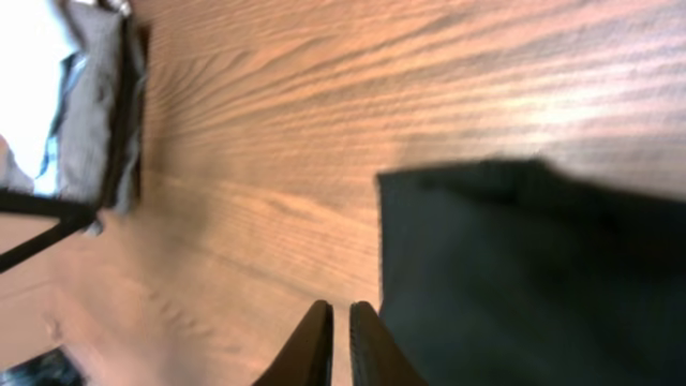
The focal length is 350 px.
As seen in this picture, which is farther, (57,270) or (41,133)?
(57,270)

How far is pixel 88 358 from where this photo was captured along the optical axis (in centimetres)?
64.6

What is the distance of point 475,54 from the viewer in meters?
0.189

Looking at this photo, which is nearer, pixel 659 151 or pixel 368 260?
pixel 659 151

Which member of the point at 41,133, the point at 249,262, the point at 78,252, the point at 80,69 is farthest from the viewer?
the point at 78,252

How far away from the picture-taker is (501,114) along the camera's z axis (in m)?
0.184

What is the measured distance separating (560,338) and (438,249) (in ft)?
0.243

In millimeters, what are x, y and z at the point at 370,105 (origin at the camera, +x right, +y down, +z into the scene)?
(20, -57, 231)

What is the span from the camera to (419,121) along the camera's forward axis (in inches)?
8.32

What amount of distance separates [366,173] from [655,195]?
0.149 metres

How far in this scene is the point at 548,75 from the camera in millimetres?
169

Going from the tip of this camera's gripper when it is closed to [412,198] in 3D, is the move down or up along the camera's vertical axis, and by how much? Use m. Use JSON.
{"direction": "up", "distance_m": 0.030}

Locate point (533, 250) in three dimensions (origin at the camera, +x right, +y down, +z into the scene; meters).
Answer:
(0.100, 0.030, 0.178)

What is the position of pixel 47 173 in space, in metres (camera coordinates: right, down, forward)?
(-0.385, -0.024, 0.454)

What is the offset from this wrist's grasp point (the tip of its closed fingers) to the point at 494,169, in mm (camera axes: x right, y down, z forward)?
(83, -47, 92)

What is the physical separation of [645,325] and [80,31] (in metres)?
0.530

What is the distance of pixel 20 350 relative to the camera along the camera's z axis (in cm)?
77.3

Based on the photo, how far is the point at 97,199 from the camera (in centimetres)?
40.9

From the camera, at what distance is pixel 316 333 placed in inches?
2.81

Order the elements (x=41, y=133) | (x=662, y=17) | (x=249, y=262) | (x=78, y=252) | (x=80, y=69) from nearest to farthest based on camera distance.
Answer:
1. (x=662, y=17)
2. (x=249, y=262)
3. (x=80, y=69)
4. (x=41, y=133)
5. (x=78, y=252)

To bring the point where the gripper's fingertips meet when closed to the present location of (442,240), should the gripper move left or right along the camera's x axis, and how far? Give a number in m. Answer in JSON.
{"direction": "right", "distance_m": 0.061}

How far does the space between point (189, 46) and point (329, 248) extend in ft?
0.840

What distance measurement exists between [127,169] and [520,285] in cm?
44.2

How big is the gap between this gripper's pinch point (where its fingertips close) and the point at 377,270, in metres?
0.148

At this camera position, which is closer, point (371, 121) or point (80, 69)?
point (371, 121)

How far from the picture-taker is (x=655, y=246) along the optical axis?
0.150 metres

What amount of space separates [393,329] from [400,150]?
119mm
